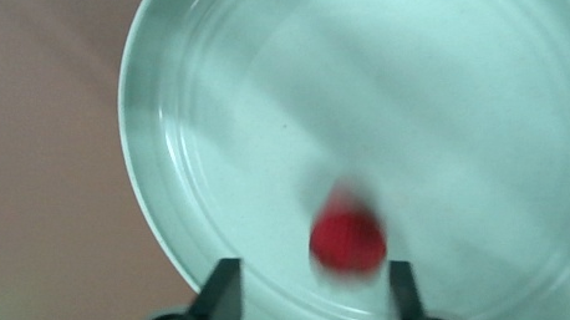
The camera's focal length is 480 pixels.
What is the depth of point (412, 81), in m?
0.180
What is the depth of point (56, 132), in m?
0.258
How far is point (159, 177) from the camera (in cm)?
21.8
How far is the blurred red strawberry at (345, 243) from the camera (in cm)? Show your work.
Real size: about 3.1 cm
Opposite edges: (329, 270), (369, 207)
Apparent size = sqrt((369 - 329)^2 + (270 - 207)^2) = 75 px
Distance from the camera = focal length * real size / apparent size = 480 * 3.1 / 75 = 19.8 cm
